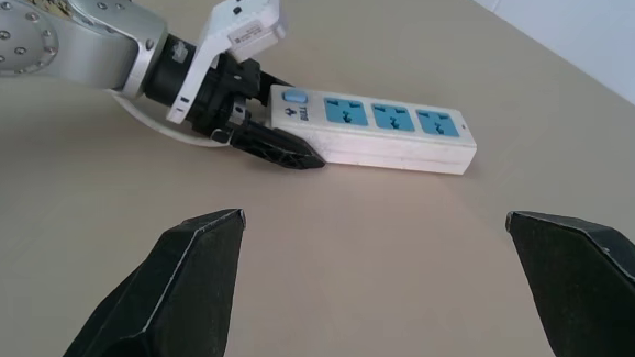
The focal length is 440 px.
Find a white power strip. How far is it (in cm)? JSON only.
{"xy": [349, 129], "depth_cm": 34.2}
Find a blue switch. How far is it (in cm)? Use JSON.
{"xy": [293, 96], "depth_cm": 34.9}
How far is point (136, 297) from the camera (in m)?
0.063
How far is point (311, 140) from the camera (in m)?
0.342
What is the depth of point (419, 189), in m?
0.369
